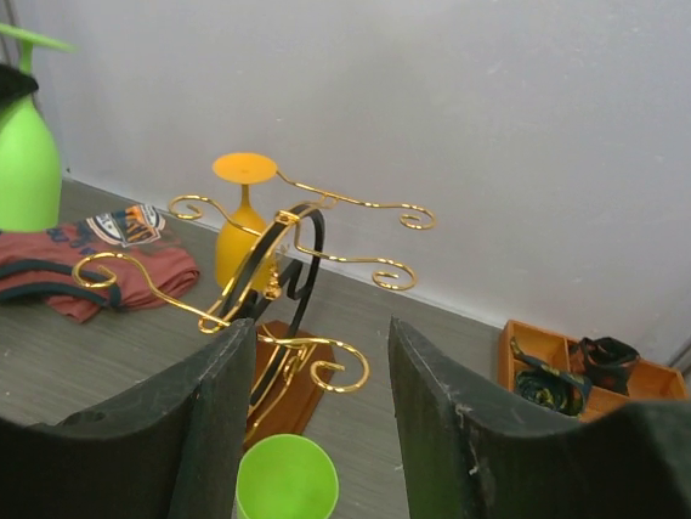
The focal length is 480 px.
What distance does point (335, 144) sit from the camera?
0.735 meters

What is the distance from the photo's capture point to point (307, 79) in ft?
2.270

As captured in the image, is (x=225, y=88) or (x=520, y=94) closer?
(x=520, y=94)

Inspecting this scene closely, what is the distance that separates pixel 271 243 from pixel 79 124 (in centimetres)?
66.9

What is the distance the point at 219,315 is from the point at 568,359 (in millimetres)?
549

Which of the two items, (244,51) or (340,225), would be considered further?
(340,225)

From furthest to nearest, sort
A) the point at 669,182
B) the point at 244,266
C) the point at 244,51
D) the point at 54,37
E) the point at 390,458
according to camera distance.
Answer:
the point at 54,37 → the point at 244,51 → the point at 669,182 → the point at 390,458 → the point at 244,266

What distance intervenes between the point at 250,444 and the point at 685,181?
2.072 feet

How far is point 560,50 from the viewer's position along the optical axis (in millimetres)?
580

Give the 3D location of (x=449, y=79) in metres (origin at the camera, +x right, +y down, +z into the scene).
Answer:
(0.136, -0.235, 0.635)

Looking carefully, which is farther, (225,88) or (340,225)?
(340,225)

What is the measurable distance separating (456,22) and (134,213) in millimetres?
606

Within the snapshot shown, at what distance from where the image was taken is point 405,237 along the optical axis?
791 millimetres

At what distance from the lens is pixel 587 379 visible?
0.632 meters

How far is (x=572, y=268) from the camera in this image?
2.397 ft

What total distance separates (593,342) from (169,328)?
24.29 inches

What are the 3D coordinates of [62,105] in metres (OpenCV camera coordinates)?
(-0.517, -0.282, 0.852)

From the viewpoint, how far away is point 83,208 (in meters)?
0.861

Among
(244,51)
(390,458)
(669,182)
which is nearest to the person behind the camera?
(390,458)

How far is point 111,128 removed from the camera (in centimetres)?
84.6

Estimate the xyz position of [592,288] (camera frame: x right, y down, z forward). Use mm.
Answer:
(377, 45, 740)

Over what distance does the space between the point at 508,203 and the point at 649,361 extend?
0.360 metres

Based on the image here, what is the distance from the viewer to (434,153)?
0.697 metres
